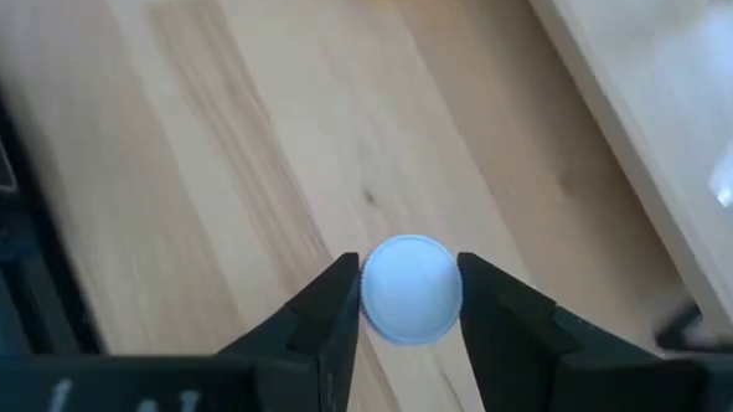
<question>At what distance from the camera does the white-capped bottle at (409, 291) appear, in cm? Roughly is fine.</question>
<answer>Its depth is about 10 cm.</answer>
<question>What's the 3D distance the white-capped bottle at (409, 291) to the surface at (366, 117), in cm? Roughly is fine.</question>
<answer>They're about 13 cm apart.</answer>
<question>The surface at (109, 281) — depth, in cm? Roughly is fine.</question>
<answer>It's 17 cm away.</answer>
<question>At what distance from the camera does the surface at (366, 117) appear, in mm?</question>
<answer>The depth is 211 mm.</answer>
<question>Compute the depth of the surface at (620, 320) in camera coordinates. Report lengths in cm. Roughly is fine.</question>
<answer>Roughly 23 cm from the viewpoint.</answer>
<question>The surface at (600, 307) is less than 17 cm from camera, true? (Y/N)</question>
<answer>N</answer>
